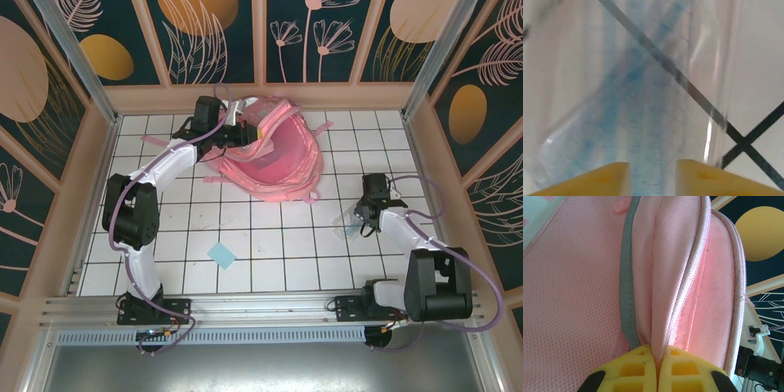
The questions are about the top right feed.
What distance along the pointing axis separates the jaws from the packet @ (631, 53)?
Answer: 5.2 cm
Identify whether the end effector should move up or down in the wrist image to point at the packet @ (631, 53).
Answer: up
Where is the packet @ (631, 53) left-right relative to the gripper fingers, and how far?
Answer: left by 0.9 cm
